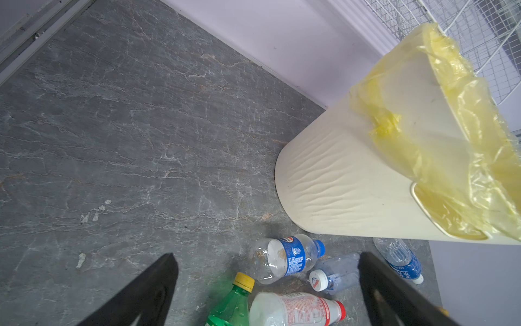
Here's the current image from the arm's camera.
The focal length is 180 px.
### If you listed the objects in the order a Hebrew reader scans a line, which comes first, the white cap at (317, 275) or the green bottle at (228, 314)?
The white cap.

### Shove the green bottle at (228, 314) away from the white cap at (317, 275): does it go right or left in this picture?
Left.

